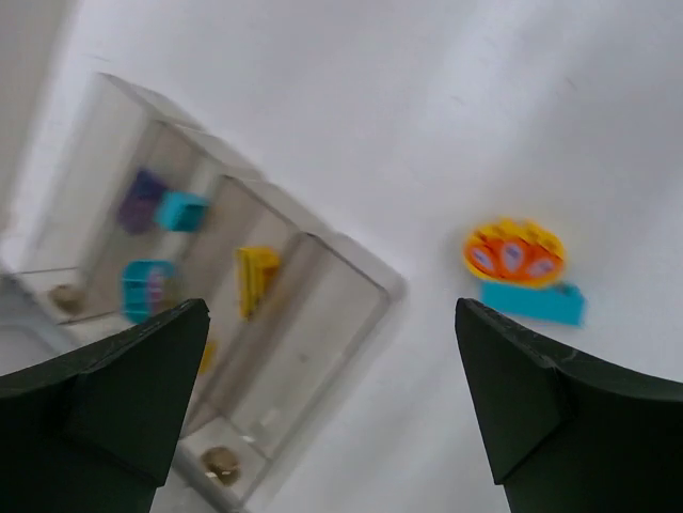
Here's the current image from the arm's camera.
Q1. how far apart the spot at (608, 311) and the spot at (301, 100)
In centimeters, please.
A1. ~28.3 cm

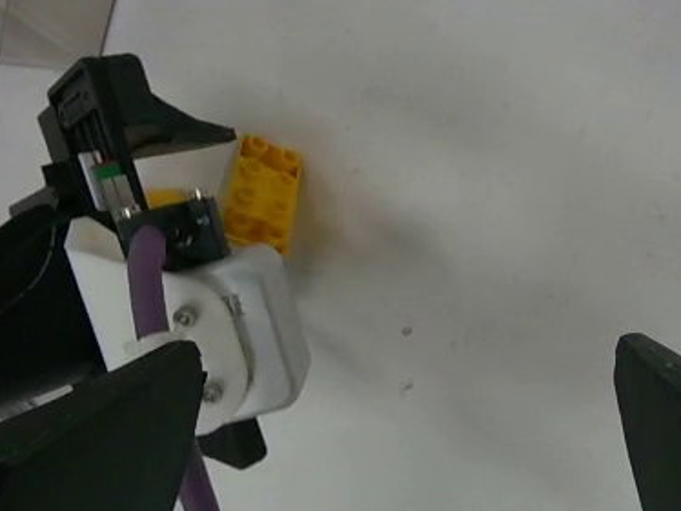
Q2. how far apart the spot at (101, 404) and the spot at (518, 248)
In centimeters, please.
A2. ~21.7 cm

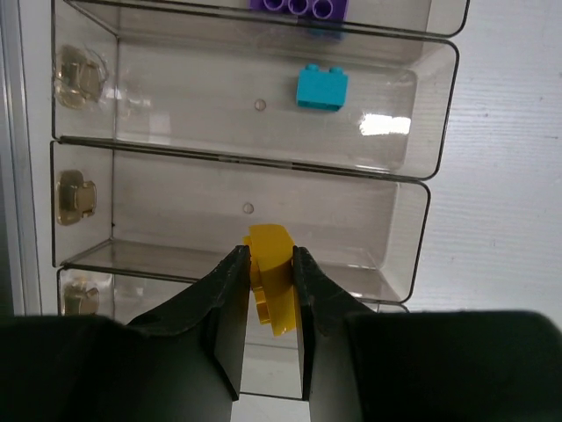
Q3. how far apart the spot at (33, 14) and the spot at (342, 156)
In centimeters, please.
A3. ~24.8 cm

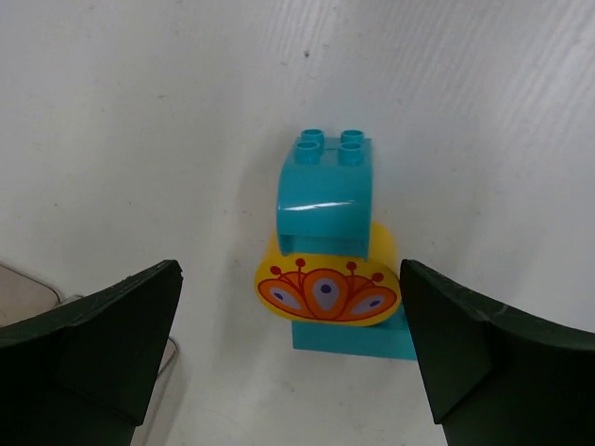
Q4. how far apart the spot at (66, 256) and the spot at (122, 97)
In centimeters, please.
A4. ~10.3 cm

